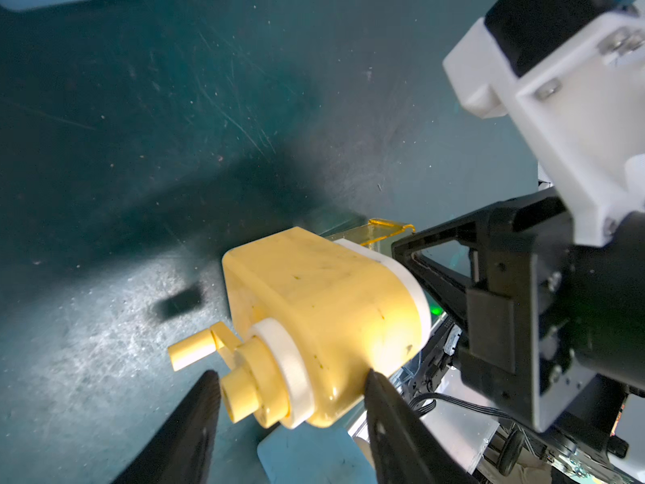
Give me the depth of the yellow pencil sharpener at column 312, row 301. No need to be exact.
Answer: Estimated at 9 centimeters.
How far is the spot at pixel column 53, row 260 from where the picture was taken? No need to be exact.
Answer: 9 centimeters.
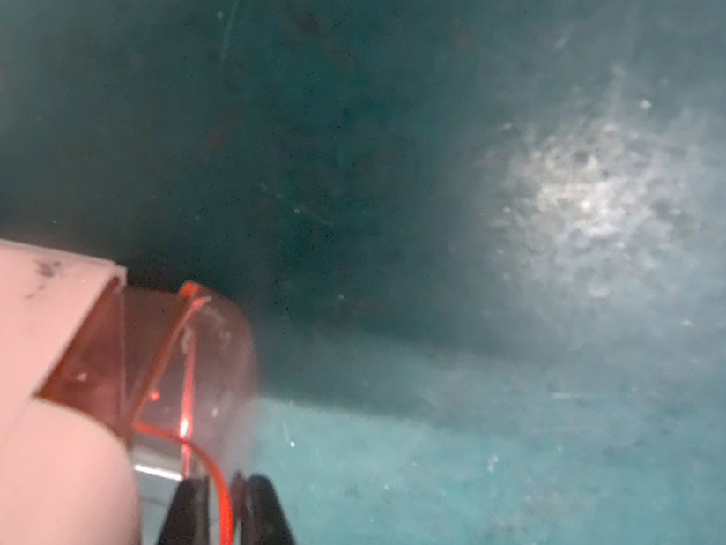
Give me the depth of the red tray at column 171, row 356. No need to be exact.
Answer: Estimated at 10 centimeters.
How far is the spot at pixel column 259, row 96 from where the picture was taken? No need to be exact.
Answer: 8 centimeters.
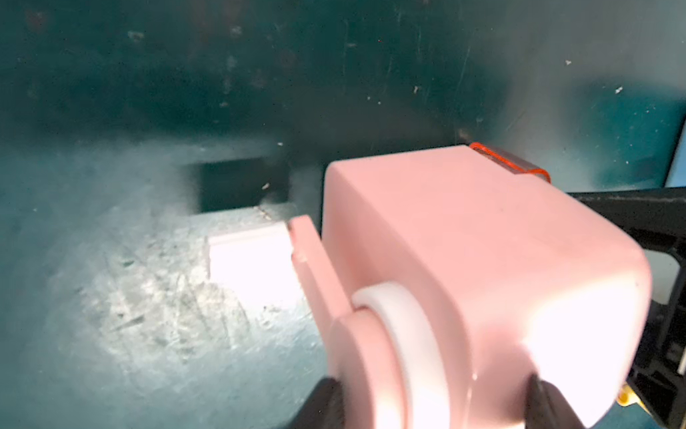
Give me the depth of the spot at pixel column 51, row 165. No need to be exact.
Answer: Estimated at 11 centimeters.
How far is the spot at pixel column 335, row 49 from where the picture was taken? No need to be exact.
Answer: 12 centimeters.
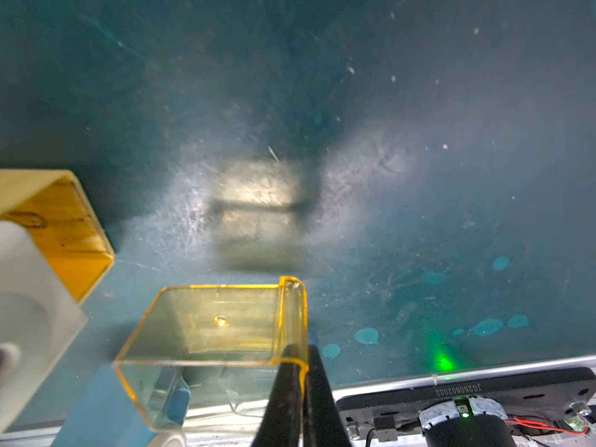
Give me the depth of the spot at pixel column 527, row 73. No need to be exact.
Answer: Estimated at 9 centimeters.
How far is the counter at column 434, row 155 from where the picture was taken? No need to be exact.
Answer: 10 centimeters.
